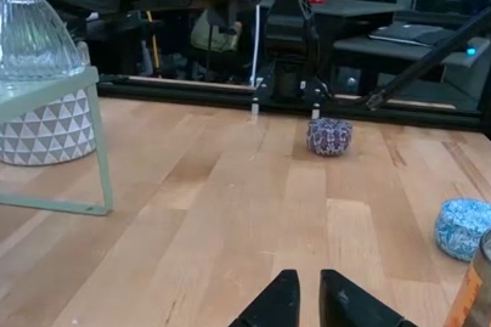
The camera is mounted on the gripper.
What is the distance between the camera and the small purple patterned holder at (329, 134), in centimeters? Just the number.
52

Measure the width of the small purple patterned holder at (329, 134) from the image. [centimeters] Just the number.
6

